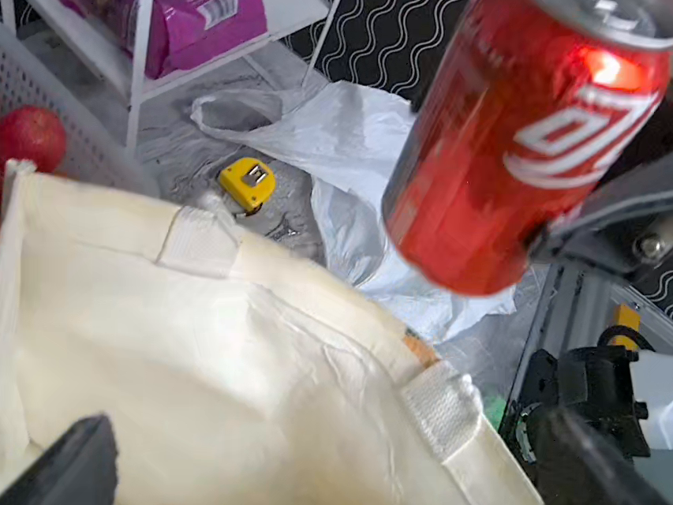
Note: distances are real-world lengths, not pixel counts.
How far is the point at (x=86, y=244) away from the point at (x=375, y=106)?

15.3 inches

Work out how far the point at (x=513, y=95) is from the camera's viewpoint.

5.8 inches

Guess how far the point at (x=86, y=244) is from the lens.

10.9 inches

